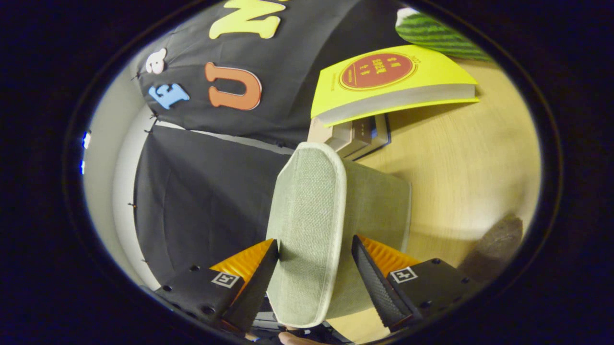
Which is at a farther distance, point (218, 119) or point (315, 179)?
point (218, 119)

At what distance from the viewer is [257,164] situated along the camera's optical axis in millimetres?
903

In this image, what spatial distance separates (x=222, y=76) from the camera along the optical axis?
0.42 metres

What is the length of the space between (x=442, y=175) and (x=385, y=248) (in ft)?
0.48

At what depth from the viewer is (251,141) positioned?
945mm

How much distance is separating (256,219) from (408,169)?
83.4 cm

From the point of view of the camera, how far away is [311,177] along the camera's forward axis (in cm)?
12.6

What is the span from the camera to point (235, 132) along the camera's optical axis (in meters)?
0.84

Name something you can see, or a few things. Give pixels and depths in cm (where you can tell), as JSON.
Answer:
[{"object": "table", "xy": [460, 163]}, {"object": "yellow book", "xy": [388, 81], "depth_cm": 15.3}, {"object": "box", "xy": [379, 206], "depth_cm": 15.7}]

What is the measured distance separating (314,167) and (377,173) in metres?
0.08

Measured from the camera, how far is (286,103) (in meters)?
0.58

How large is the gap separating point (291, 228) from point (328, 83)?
27.8cm

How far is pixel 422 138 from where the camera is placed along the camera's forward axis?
19.9 centimetres

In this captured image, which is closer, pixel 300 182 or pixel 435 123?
pixel 300 182

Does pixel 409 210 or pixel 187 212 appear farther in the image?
pixel 187 212

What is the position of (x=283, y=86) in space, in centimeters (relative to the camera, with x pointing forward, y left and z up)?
(48.6, 10.7, 38.5)

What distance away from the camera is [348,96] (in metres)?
0.20

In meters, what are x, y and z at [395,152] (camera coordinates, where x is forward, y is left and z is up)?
(0.259, -0.159, 0.048)
